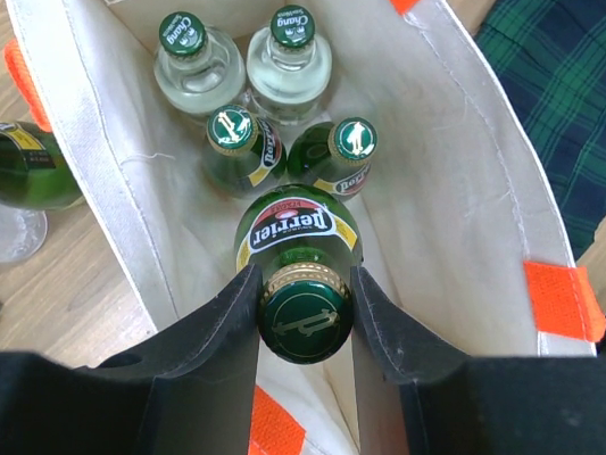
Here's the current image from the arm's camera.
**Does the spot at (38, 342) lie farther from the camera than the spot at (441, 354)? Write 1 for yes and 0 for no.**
1

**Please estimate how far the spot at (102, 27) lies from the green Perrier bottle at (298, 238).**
~15.4 cm.

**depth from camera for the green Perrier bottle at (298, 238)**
~17.7 cm.

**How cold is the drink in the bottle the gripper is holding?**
Can't tell from a photo.

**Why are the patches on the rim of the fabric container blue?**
They aren't blue; the patches on the rim are orange.

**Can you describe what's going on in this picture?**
A black gripper holds a green glass bottle over an open whitish fabric container with other capped bottles standing inside, on a wood-look surface.

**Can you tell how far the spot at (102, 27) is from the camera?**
~22.8 cm.

